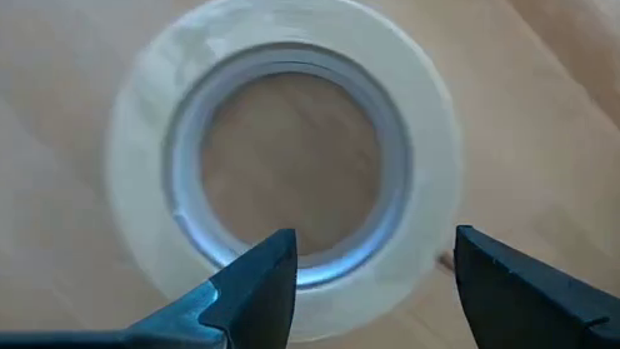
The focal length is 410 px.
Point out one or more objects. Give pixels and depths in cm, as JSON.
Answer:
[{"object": "tape roll", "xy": [280, 174], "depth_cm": 16.9}]

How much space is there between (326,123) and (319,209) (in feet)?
0.118

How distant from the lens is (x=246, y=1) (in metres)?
0.128

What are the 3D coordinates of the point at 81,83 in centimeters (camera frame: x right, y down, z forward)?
(-8.9, -3.6, 16.6)

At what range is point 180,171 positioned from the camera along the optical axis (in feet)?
0.447

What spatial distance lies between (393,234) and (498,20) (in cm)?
10.8

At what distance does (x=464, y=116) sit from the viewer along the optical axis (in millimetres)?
171

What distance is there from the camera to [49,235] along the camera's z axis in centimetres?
16.9

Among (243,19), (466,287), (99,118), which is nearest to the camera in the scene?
(466,287)

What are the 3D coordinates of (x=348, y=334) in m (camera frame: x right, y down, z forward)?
(0.017, 0.070, 0.175)

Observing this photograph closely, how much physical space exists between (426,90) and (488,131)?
0.058 m

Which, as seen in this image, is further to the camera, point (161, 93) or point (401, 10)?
point (401, 10)

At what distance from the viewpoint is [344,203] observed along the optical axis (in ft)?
0.558

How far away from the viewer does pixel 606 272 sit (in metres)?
0.177

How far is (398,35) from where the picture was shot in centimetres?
13.0

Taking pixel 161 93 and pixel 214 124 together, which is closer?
pixel 161 93

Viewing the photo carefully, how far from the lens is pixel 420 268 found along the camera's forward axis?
5.30 inches

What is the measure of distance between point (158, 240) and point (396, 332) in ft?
0.355
